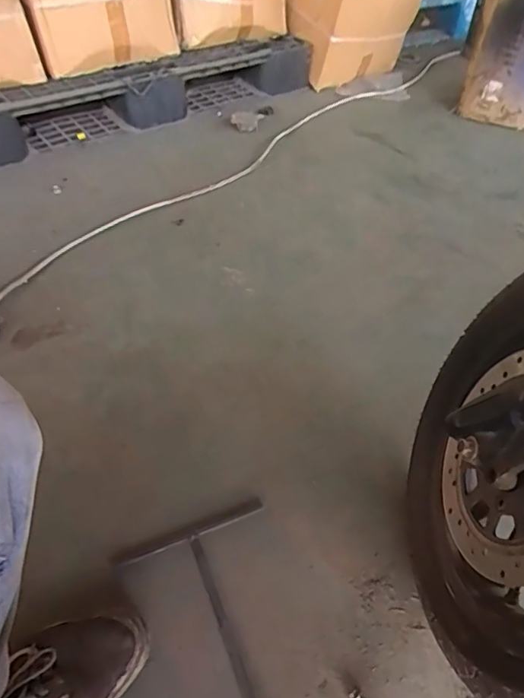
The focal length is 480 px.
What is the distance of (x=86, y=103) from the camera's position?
4.304ft

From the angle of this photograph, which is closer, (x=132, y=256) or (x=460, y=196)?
(x=132, y=256)

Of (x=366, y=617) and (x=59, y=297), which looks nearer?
(x=366, y=617)

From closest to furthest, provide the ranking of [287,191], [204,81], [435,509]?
1. [435,509]
2. [287,191]
3. [204,81]

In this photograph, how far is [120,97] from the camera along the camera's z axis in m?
1.321

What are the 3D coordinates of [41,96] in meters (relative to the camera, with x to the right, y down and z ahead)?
(-0.509, -0.582, 1.230)

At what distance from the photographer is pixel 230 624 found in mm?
541

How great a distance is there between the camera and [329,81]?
1.627m

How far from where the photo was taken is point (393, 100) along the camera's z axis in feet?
5.058

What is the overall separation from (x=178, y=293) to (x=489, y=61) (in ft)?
3.772

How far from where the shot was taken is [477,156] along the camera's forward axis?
1.318 m

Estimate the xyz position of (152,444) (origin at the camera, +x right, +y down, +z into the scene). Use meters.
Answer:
(-0.163, 0.148, 0.729)

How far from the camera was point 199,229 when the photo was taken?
1.108 m

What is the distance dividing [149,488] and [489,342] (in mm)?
488

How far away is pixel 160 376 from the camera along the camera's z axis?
2.633ft

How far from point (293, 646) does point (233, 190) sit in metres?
0.999

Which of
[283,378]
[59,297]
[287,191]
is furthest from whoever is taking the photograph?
[287,191]

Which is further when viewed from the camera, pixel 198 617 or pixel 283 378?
pixel 283 378

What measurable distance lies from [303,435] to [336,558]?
0.183 m

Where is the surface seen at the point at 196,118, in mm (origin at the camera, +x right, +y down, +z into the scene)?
(-191, -694, 1548)

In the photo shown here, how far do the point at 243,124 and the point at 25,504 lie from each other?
4.246 ft

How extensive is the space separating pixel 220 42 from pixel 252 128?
0.975 feet

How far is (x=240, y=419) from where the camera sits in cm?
69.4
